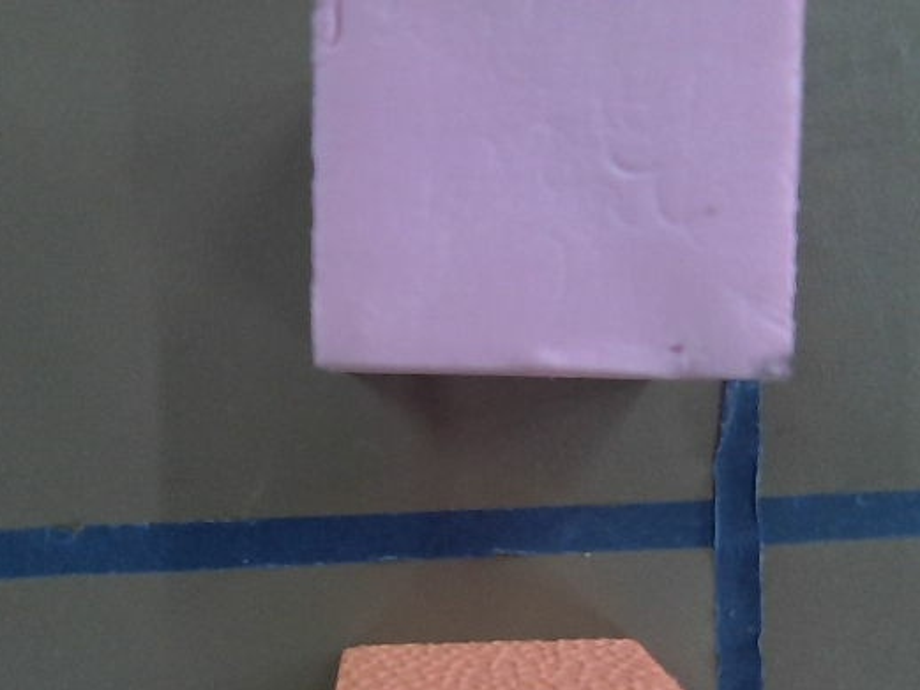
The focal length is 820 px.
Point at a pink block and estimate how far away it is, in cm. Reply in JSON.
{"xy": [555, 180], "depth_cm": 10.4}
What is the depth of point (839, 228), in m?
0.166
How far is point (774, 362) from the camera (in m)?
0.106
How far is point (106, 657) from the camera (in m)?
0.161
